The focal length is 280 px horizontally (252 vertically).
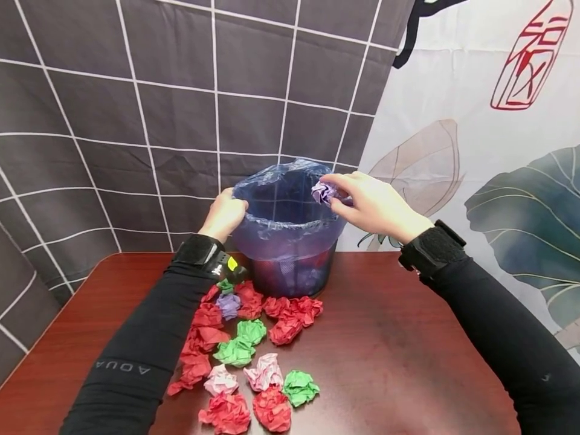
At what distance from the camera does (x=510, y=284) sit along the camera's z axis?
68.5cm

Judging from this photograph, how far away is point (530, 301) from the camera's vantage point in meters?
0.617

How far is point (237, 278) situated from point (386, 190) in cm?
27.2

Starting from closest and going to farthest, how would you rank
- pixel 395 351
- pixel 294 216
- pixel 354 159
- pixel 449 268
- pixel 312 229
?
pixel 449 268 → pixel 312 229 → pixel 395 351 → pixel 354 159 → pixel 294 216

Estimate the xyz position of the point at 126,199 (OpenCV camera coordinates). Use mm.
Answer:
(-349, -44, 651)

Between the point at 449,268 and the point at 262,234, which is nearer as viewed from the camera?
the point at 449,268

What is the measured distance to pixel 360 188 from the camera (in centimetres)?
39.6

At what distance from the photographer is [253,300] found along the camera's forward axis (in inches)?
23.97

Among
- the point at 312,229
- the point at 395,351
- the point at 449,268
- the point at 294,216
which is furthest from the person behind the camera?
the point at 294,216

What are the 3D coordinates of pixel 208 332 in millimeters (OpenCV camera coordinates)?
(-147, 231, 534)

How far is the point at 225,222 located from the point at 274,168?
227 millimetres

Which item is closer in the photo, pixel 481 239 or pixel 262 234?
pixel 262 234

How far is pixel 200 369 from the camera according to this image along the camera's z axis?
489 mm

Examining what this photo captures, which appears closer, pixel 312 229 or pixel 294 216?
pixel 312 229

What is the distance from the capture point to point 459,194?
677mm

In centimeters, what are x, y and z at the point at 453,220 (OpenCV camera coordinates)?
(44.2, 1.0, 72.4)

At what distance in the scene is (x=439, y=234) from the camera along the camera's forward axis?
0.347 m

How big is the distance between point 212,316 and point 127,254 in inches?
13.22

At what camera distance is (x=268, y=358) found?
50.1 cm

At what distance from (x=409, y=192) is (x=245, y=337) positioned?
0.501 metres

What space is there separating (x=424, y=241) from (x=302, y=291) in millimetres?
344

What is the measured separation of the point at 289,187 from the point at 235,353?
38.4 centimetres

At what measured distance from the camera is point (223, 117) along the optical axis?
54.3 centimetres
